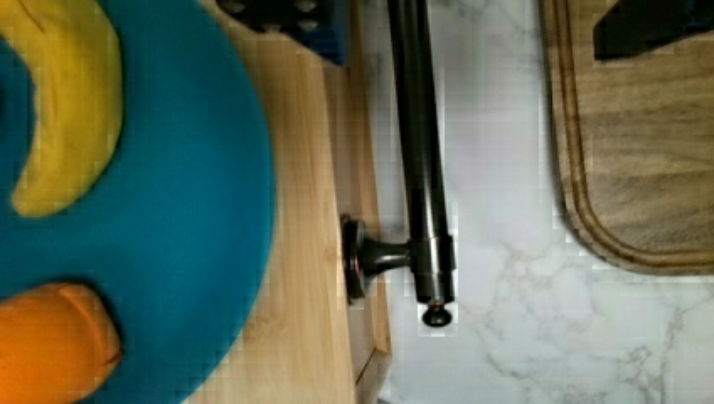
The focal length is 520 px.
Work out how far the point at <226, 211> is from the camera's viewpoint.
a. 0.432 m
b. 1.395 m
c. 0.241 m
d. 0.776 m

c

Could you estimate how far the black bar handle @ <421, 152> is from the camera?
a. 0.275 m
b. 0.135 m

a

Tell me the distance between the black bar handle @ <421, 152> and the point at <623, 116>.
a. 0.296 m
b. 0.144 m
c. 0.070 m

b

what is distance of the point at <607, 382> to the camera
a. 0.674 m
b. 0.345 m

b

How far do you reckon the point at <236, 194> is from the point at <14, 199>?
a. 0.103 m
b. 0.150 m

a

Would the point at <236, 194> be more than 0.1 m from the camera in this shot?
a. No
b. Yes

b

